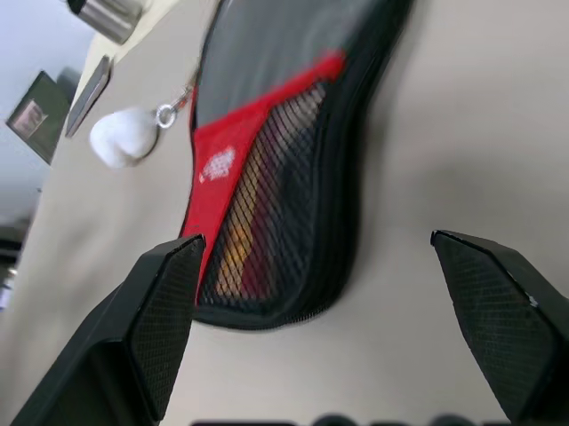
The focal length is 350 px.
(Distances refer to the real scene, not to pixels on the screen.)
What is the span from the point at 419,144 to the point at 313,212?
0.055 m

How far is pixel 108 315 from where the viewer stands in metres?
0.063

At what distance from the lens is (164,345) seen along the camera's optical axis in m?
0.073

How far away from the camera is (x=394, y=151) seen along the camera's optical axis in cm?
15.9

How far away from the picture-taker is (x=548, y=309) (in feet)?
0.206

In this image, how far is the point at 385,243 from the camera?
0.489 ft

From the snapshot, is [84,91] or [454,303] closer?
[454,303]

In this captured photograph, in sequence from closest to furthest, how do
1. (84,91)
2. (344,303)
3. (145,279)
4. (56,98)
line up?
(145,279)
(344,303)
(84,91)
(56,98)

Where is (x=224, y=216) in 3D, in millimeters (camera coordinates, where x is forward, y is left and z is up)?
(198, 31, -2)

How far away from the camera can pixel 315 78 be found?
0.178 m

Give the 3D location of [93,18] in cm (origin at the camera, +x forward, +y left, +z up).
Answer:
(57.4, 30.8, 32.3)

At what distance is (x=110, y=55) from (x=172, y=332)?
0.687 meters

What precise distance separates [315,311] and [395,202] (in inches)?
2.33

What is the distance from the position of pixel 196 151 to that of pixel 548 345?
22.3 cm

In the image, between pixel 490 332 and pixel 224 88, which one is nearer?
pixel 490 332

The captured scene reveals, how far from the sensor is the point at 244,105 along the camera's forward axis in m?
0.224

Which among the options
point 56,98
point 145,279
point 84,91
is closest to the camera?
point 145,279

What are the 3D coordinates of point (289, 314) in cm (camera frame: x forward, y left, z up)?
(14.9, -0.4, -4.3)

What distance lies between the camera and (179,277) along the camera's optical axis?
0.084m

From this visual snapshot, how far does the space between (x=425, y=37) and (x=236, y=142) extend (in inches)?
4.50

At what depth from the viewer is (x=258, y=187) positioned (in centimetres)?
18.4

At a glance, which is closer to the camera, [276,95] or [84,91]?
[276,95]

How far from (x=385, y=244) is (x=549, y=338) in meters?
0.089
